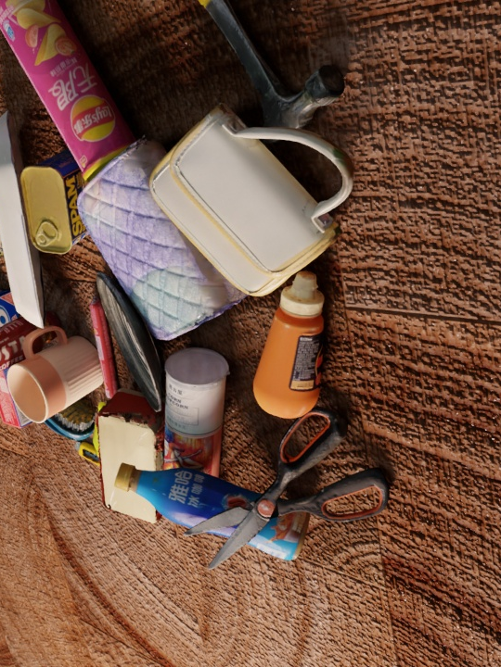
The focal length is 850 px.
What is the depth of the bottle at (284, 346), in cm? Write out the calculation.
Edge pixels: (298, 272), (287, 419)
Real size ≈ 14.5 cm
Size in pixels = √((298 − 287)² + (419 − 272)²) = 147 px
Depth = focal length × real size / size in pixels = 850 × 14.5 / 147 = 83.8 cm
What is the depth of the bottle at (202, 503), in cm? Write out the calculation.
Edge pixels: (137, 480), (303, 536)
Real size ≈ 19.8 cm
Size in pixels = √((303 − 137)² + (536 − 480)²) = 175 px
Depth = focal length × real size / size in pixels = 850 × 19.8 / 175 = 96.2 cm
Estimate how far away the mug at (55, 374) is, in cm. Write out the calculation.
Edge pixels: (11, 396), (93, 345)
Real size ≈ 12.8 cm
Size in pixels = √((93 − 11)² + (396 − 345)²) = 97 px
Depth = focal length × real size / size in pixels = 850 × 12.8 / 97 = 112.2 cm
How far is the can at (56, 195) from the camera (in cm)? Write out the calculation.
Edge pixels: (48, 158), (64, 253)
Real size ≈ 11.0 cm
Size in pixels = √((64 − 48)² + (253 − 158)²) = 96 px
Depth = focal length × real size / size in pixels = 850 × 11.0 / 96 = 97.4 cm
